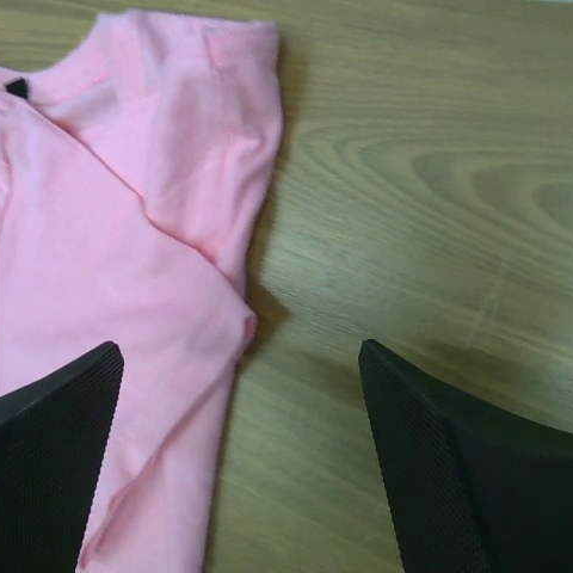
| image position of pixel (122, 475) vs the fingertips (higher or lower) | lower |
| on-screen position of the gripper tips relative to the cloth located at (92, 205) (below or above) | below |
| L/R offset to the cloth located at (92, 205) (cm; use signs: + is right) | -7.8 |
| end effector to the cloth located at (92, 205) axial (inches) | 4.3 |
